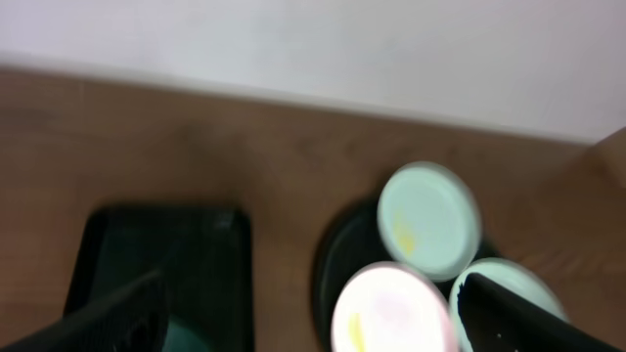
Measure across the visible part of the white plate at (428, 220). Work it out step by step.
Actual span ~ 18.7 cm
Edges: (382, 192), (478, 246)
Span in the image = sqrt((478 - 382)**2 + (246 - 192)**2) = 110 px
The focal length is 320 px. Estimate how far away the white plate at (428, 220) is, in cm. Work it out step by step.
Distance from the camera = focal length * actual span / span in the image = 320 * 18.7 / 110 = 54.4 cm
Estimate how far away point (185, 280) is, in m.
0.39
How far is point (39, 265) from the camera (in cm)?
34.8
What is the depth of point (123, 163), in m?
0.44
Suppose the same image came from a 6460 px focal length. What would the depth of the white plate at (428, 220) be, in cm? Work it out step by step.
Distance from the camera = focal length * actual span / span in the image = 6460 * 18.7 / 110 = 1098.2 cm
